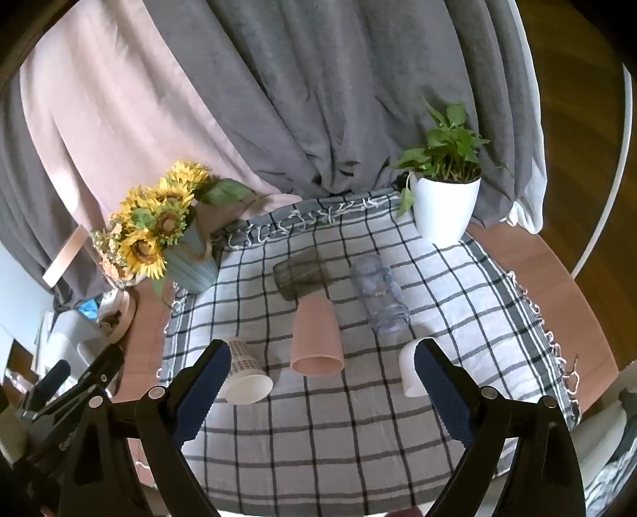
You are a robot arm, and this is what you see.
### how far away is pixel (153,177) from the camera in this shot
(in inches)
17.0 inches.

### From where this photo was taken, how far away is pixel (444,183) (inches)?
13.3 inches.

### Depth order question: does pixel (372,389) come after pixel (341,196) going away from the camera?
No.

### In this picture, how far from the camera is pixel (301,397) (inches)?
12.6 inches.

### How far is pixel (298,265) from me, looking through this camera (inches)?
18.7 inches.

